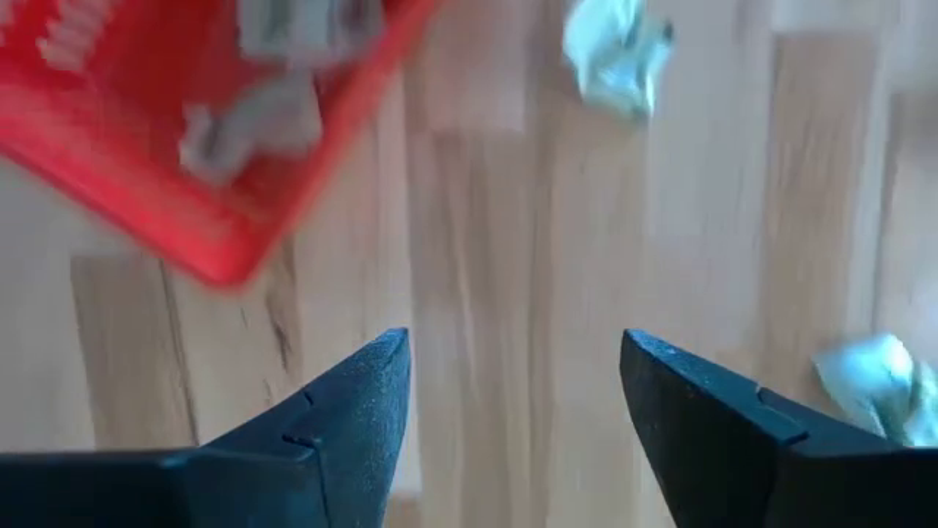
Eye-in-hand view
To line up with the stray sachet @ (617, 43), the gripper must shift right.
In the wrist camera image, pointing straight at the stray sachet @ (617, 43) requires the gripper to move up.
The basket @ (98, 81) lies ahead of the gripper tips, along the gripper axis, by 8.5 cm.
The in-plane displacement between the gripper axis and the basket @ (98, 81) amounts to 14.5 cm to the left and 5.8 cm up.
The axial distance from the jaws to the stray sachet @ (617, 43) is 7.5 cm.
